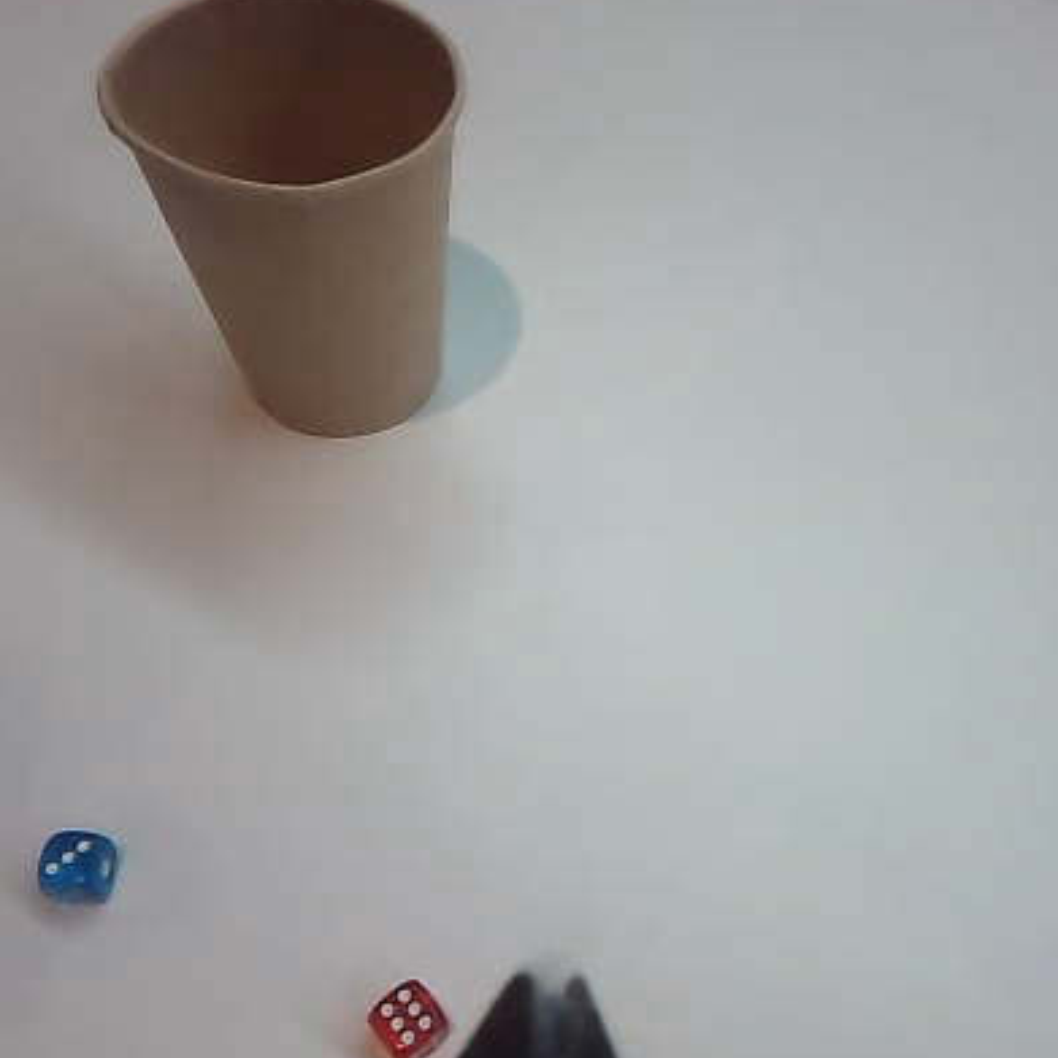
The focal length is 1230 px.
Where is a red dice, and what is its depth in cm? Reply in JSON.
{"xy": [409, 1021], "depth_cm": 23.6}
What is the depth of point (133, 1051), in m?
0.238
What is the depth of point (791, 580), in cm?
31.3
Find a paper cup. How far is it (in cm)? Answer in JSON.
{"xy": [304, 204], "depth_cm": 25.4}
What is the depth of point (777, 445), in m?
0.338
